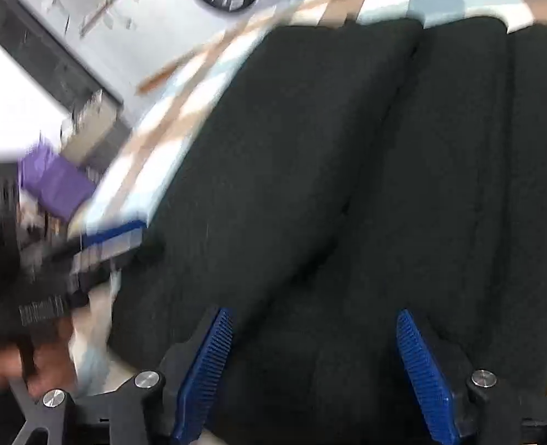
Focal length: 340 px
Depth estimate for the surface at column 355, row 178, please. Report lengths in m. Format: JSON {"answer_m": 0.2}
What's farther from the viewpoint: the surface at column 157, row 27 or the surface at column 102, row 69? Format: JSON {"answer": "surface at column 102, row 69"}
Tell me which of the surface at column 65, row 97 and the surface at column 464, row 364 is more distant from the lens. Format: JSON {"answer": "surface at column 65, row 97"}
The surface at column 431, row 352 or the surface at column 165, row 1: which one is farther away from the camera? Format: JSON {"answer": "surface at column 165, row 1"}
Now find how far the surface at column 431, row 352 is from the surface at column 355, row 178. Report lengths in m. Format: JSON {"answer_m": 0.1}
